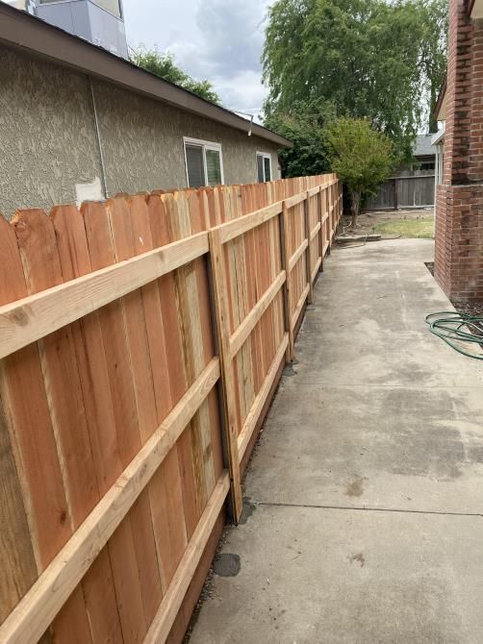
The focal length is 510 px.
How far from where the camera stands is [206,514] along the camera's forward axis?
2551mm

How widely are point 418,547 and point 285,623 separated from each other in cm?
85

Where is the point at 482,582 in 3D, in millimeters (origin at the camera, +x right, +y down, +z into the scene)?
(1149, 1241, 2418)

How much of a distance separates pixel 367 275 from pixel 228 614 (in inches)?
324

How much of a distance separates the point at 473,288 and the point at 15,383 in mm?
7328

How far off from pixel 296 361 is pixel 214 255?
3040 mm

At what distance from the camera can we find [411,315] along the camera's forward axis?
6.92 metres

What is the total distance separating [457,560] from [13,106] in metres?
4.32

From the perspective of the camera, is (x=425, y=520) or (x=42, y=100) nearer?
(x=425, y=520)

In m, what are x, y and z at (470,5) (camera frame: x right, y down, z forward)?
(2.75, -3.80, 6.08)

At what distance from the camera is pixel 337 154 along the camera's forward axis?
19.5m

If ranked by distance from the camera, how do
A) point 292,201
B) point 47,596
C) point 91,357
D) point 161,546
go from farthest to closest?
point 292,201 > point 161,546 > point 91,357 > point 47,596

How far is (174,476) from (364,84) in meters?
28.3

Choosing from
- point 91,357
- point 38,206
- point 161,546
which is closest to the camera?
point 91,357

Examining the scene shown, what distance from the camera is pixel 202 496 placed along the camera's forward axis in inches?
99.7

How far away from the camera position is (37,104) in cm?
423

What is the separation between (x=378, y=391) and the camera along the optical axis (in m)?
4.61

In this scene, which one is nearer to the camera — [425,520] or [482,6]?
[425,520]

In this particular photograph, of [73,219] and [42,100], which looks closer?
[73,219]

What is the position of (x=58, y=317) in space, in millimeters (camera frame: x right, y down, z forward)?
(-464, -11, 1282)

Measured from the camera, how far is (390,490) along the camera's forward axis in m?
3.17

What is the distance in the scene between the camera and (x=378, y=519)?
291cm

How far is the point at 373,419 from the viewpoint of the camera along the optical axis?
13.4ft
